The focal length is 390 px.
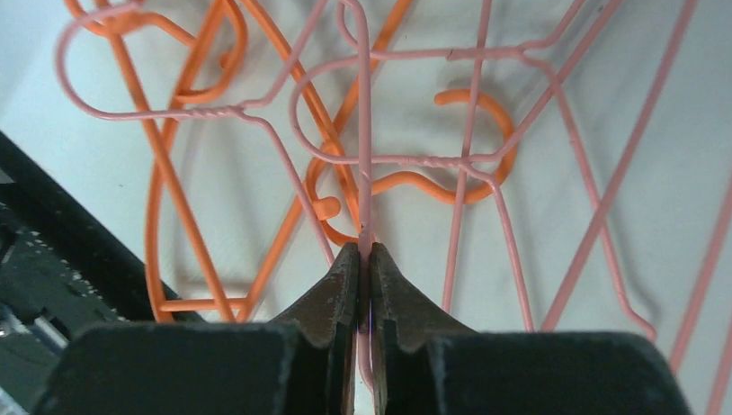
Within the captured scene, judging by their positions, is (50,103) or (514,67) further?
(50,103)

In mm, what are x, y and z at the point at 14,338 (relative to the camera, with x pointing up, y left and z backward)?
(-96, 256, -284)

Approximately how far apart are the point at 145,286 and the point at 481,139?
245 mm

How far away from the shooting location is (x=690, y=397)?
0.663 ft

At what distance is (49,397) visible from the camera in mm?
31

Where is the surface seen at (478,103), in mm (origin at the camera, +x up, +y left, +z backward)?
(54, -59, -200)

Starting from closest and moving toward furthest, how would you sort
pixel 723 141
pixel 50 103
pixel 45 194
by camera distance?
pixel 723 141, pixel 50 103, pixel 45 194

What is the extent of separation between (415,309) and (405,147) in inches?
5.57

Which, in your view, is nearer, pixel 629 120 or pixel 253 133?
pixel 629 120

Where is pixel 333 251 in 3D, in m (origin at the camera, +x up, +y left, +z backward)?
(-0.026, 0.019, -0.226)

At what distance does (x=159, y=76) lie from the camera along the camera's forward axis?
237mm

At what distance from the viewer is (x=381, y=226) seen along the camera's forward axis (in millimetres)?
223

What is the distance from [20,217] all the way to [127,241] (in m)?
0.085

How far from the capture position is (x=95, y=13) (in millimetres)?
206

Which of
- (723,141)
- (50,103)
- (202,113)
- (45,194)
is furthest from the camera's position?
(45,194)

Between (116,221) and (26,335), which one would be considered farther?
(26,335)

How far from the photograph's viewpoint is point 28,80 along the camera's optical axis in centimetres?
25.6

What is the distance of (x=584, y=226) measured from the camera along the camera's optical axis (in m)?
0.201

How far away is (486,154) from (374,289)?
133mm

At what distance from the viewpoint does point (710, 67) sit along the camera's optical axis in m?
0.179

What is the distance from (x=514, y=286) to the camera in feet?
0.698

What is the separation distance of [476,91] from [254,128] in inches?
5.02

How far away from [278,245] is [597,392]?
8.51 inches
